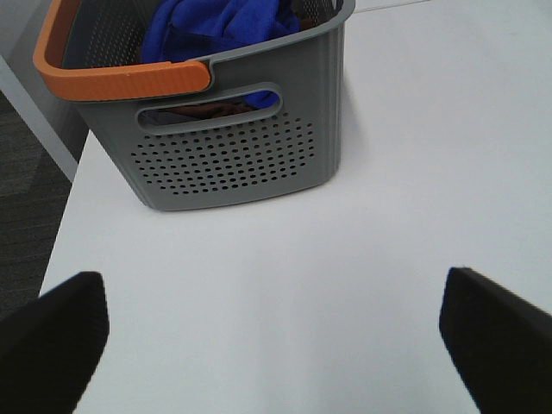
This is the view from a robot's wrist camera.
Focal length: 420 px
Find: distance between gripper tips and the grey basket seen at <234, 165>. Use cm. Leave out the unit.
29.5

